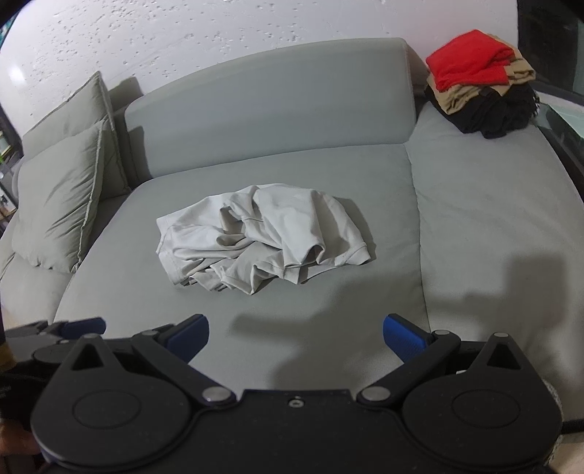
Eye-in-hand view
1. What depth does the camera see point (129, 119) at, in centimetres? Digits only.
67.0
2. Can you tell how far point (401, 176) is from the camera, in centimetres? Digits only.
47.5
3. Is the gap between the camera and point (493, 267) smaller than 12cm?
No.
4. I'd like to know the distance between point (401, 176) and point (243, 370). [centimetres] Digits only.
42.2
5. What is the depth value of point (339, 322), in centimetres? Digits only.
31.3
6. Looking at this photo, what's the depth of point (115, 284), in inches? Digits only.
18.1
